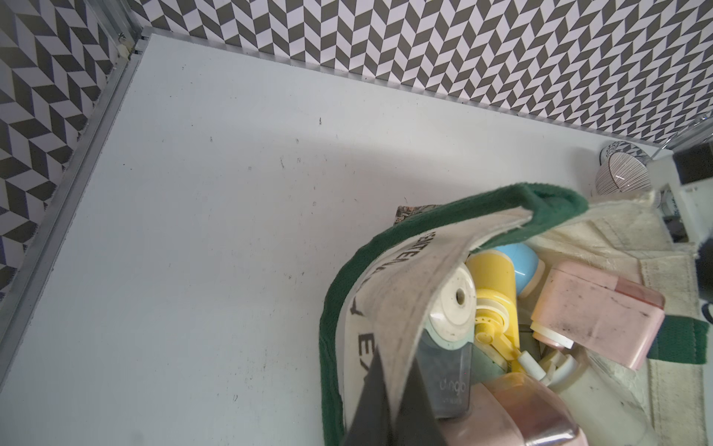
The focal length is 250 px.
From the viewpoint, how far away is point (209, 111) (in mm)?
364

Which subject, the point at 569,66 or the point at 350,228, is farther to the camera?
the point at 569,66

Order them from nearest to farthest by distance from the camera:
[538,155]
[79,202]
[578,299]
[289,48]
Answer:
[578,299] → [79,202] → [289,48] → [538,155]

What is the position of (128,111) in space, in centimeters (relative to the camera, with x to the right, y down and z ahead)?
(-32.4, -14.7, 33.8)

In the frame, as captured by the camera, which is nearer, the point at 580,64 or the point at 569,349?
the point at 569,349

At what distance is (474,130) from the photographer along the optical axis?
50.1 centimetres

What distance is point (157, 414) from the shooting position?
0.745ft

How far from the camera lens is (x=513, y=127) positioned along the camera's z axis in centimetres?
52.4

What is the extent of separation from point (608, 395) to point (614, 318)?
0.070 metres

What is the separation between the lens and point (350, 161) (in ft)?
1.284

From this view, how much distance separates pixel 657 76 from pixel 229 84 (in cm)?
78.5

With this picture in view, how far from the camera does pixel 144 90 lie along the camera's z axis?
354 mm

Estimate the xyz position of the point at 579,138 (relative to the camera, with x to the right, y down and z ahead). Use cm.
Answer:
(48.9, -19.1, 57.0)

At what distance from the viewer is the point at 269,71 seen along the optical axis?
421 mm

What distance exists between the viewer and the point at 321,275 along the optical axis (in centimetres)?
31.2

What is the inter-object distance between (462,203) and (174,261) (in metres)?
0.309

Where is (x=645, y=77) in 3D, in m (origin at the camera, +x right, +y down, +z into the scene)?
(0.540, -0.272, 0.479)

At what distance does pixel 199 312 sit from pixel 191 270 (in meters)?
0.046

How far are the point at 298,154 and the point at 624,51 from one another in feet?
1.946

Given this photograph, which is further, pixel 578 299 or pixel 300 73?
pixel 300 73

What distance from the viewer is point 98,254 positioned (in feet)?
0.870

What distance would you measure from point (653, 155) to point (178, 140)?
3.377 ft

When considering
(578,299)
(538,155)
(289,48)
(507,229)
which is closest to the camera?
(507,229)
